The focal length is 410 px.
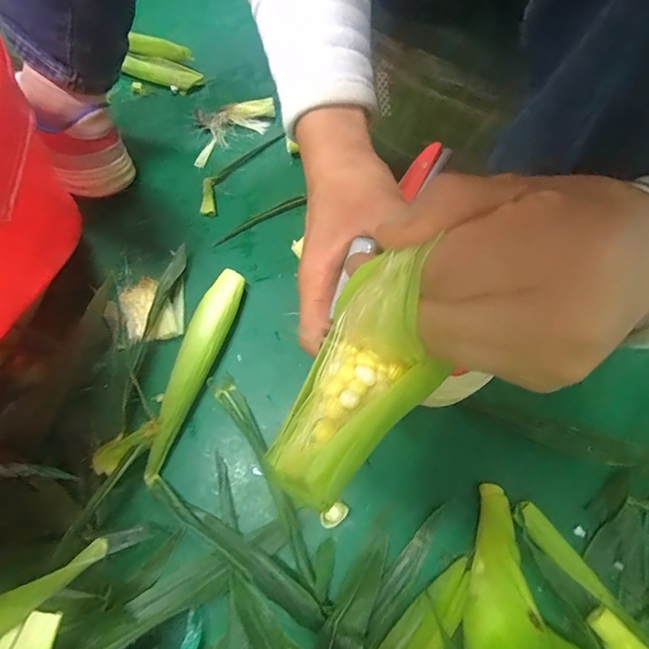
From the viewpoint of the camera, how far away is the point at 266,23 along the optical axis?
24.5 centimetres

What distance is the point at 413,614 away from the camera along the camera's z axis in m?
0.315

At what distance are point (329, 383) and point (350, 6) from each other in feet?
0.728

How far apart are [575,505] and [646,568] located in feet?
0.219

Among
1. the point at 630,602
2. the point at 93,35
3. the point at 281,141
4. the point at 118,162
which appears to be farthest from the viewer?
the point at 281,141

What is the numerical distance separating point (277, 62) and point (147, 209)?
0.311m

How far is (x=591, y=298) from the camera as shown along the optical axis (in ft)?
0.368

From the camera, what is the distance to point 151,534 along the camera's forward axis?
36.4 cm

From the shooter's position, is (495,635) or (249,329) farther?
(249,329)

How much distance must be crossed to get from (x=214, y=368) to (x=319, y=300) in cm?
22.7

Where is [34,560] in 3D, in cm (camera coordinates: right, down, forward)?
(-23.1, 18.8, 32.8)

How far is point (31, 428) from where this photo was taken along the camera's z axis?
1.258ft

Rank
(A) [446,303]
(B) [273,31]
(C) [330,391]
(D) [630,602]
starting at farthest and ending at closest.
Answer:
(D) [630,602], (B) [273,31], (C) [330,391], (A) [446,303]

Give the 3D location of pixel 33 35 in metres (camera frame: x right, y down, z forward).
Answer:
(-0.274, -0.272, 0.387)

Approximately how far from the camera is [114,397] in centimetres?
41.8

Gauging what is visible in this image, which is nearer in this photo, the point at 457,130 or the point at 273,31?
the point at 273,31

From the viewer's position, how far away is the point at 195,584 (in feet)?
1.072

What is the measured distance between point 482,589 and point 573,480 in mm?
140

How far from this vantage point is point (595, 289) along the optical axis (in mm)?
111

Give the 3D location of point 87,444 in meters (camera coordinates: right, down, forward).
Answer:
(-0.233, 0.118, 0.403)

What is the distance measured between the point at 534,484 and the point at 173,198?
1.637ft

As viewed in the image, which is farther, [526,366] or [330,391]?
[330,391]

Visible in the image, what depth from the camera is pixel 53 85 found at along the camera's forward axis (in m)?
0.408
